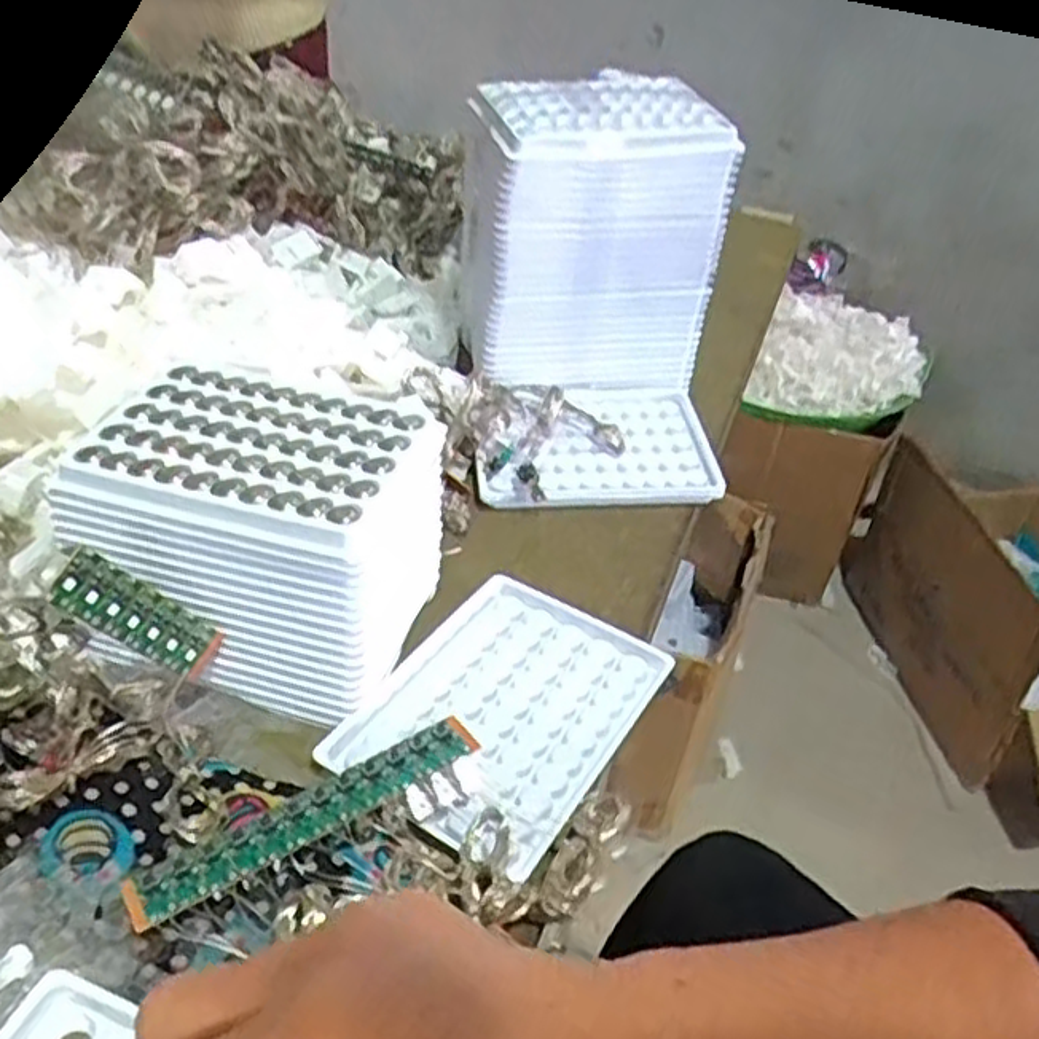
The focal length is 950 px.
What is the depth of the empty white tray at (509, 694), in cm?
39.0
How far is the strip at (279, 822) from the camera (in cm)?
33.5
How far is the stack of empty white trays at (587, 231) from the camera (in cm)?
55.7
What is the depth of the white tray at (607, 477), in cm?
53.3
